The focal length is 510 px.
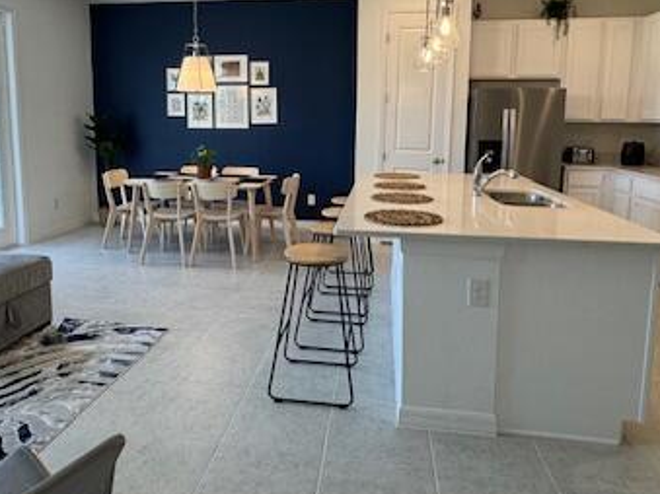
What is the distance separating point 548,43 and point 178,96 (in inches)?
162

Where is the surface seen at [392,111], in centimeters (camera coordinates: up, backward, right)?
(141, -507, 62)

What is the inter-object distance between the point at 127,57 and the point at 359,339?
474 centimetres

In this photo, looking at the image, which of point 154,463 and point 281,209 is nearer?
point 154,463

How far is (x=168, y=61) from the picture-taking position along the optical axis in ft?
19.1

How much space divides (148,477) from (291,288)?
1155 mm

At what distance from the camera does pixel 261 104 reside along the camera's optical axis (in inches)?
230

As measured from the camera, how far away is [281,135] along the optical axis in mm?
5906

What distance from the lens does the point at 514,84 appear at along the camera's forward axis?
521cm

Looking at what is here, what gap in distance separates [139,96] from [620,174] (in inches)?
206

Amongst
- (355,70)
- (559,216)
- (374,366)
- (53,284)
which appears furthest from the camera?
(355,70)

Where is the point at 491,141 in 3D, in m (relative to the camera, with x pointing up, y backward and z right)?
(1.05, -4.86, 1.53)

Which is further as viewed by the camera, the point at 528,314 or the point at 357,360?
the point at 357,360

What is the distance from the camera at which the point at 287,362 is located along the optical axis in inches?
113

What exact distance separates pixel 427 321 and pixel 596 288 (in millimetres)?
679

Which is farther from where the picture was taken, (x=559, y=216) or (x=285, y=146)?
(x=285, y=146)

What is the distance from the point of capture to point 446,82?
4938 millimetres

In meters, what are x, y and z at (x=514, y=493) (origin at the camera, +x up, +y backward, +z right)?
(-0.85, -1.98, 0.64)

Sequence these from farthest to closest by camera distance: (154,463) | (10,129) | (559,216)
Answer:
1. (10,129)
2. (559,216)
3. (154,463)

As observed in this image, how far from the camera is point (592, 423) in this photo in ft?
7.46

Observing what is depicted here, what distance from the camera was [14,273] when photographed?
2.80 metres

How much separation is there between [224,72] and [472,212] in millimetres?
4238

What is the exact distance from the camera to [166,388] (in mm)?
2571
